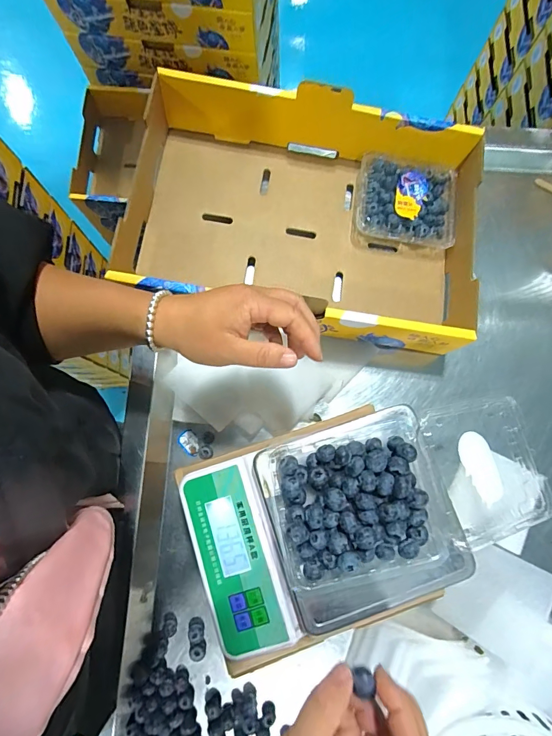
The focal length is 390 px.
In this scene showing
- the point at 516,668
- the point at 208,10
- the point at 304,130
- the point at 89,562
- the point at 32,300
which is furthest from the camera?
the point at 208,10

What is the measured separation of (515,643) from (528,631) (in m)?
0.018

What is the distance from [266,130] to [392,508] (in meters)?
0.469

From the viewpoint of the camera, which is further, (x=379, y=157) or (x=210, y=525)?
(x=379, y=157)

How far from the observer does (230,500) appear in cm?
33.5

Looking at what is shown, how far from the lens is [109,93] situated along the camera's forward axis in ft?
2.823

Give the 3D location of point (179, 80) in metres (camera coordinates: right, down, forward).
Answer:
(-0.111, -0.333, 0.454)

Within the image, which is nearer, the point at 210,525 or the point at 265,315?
the point at 265,315

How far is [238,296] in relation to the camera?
29.5 cm

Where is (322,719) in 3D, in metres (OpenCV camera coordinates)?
(0.027, 0.203, 0.227)

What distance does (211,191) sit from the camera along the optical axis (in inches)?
20.06

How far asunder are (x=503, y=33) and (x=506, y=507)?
52.86 inches

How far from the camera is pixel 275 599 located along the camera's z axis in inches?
12.59

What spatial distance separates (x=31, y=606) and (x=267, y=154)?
0.542 metres

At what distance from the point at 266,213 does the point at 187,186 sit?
10.8 centimetres

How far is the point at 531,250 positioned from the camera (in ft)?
1.746

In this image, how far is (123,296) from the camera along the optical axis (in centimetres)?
30.7

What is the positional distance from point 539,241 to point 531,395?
217mm

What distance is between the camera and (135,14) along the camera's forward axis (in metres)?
0.727

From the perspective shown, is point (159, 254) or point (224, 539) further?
point (159, 254)

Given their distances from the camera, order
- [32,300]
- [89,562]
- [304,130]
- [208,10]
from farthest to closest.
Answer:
[208,10] → [304,130] → [32,300] → [89,562]

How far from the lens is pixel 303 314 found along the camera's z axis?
1.021ft

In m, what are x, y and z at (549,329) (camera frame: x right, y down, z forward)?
(0.355, -0.050, 0.510)
